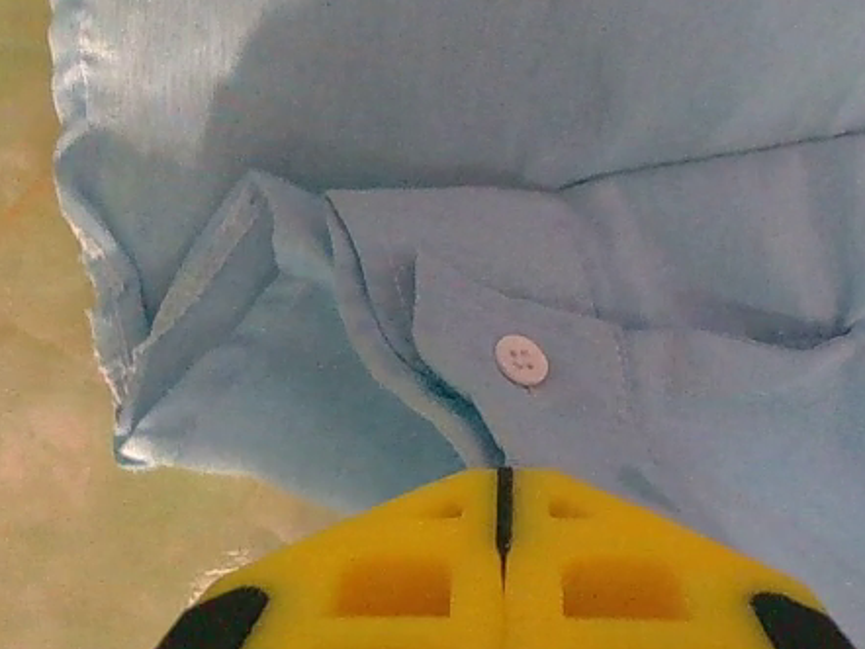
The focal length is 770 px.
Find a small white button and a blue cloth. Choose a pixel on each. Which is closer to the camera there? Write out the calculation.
Small white button: pixel (521, 360), depth ~ 14.4 cm
Blue cloth: pixel (695, 73), depth ~ 19.7 cm
Compare the depths: 14.4 < 19.7
Closer to the camera: small white button
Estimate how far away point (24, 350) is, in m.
0.184
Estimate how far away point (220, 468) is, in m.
0.177
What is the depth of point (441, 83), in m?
0.190
